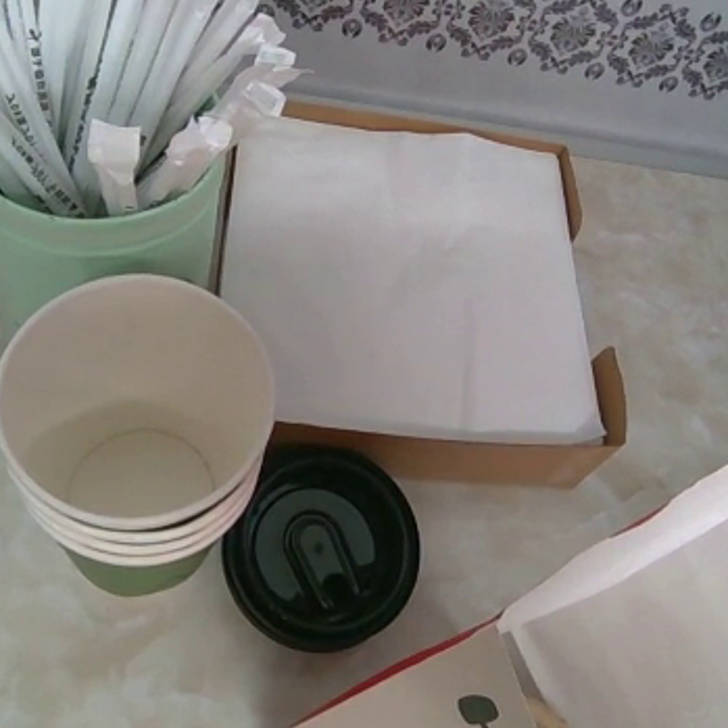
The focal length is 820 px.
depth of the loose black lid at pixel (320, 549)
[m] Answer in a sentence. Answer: The loose black lid at pixel (320, 549) has a depth from the camera of 0.386 metres.
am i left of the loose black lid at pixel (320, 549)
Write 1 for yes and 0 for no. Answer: 0
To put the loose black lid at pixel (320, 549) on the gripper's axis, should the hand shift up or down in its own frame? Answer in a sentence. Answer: For pointing at the loose black lid at pixel (320, 549), the required vertical shift in the gripper's frame is down.
